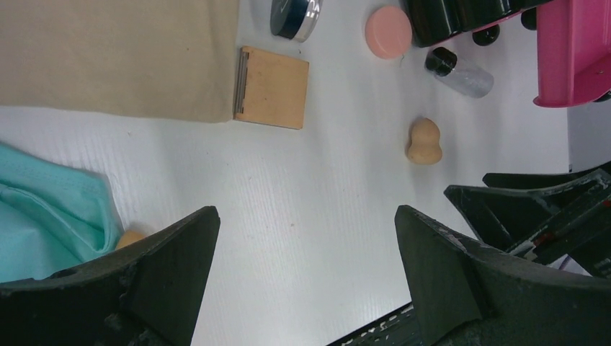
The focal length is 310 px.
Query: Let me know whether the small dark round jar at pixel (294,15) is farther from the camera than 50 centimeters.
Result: Nope.
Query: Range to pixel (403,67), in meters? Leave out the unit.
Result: 0.373
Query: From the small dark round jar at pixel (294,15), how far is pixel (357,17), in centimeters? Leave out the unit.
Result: 11.6
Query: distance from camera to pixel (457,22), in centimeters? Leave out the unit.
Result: 31.8
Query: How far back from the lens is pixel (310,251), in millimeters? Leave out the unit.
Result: 336
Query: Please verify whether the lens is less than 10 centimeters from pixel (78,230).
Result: Nope.
